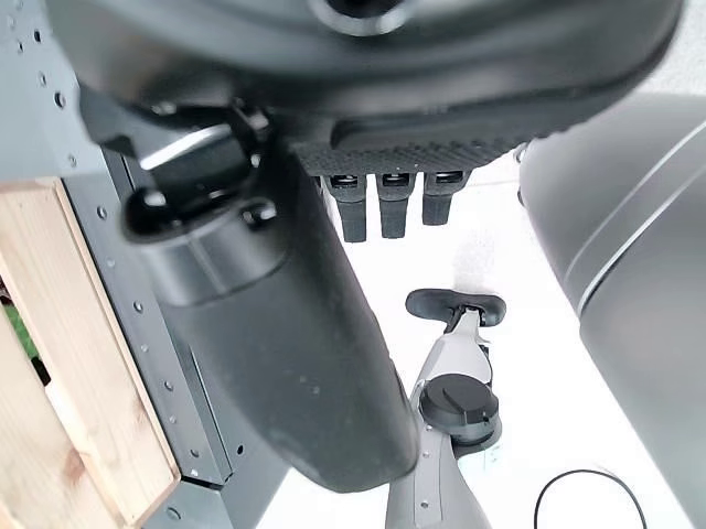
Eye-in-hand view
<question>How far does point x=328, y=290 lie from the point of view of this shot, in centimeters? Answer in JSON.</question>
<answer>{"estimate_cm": 7.2}</answer>
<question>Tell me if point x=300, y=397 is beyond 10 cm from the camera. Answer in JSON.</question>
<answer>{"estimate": false}</answer>
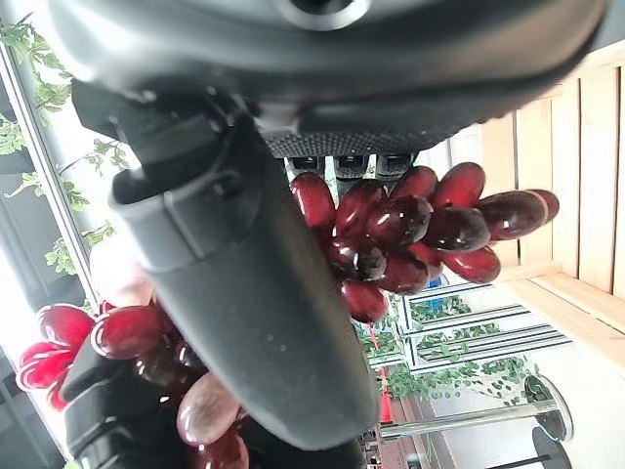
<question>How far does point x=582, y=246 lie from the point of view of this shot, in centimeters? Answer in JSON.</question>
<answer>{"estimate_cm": 48.4}</answer>
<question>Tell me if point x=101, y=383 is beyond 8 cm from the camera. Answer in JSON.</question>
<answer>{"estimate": true}</answer>
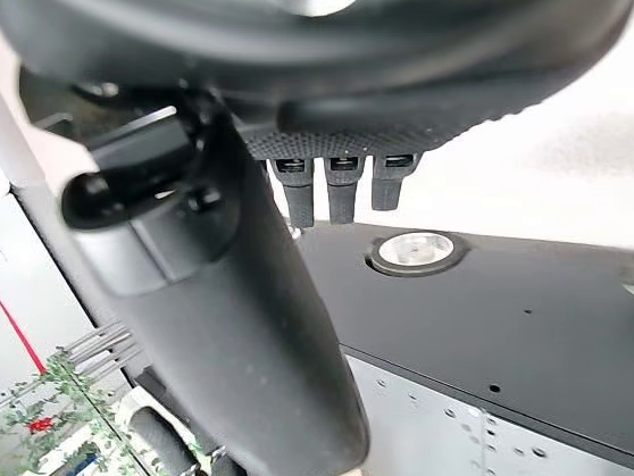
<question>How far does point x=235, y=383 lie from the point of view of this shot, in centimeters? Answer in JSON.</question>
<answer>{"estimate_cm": 7.0}</answer>
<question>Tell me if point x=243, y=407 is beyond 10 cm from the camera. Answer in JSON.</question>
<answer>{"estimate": false}</answer>
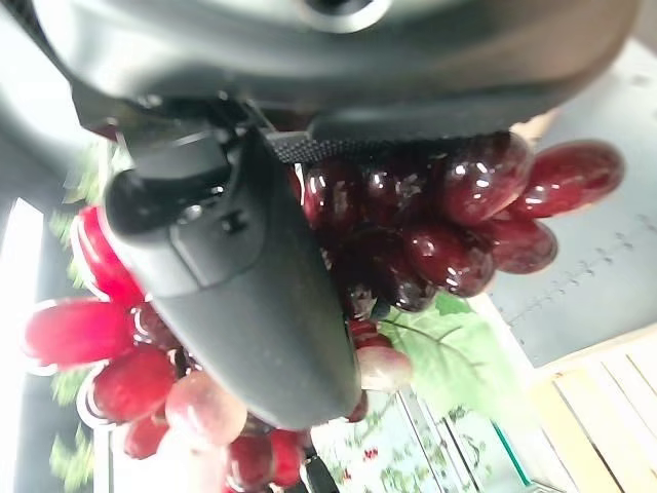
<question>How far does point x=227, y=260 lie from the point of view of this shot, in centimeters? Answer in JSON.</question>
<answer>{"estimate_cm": 6.0}</answer>
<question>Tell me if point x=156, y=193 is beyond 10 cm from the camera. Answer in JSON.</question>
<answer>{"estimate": false}</answer>
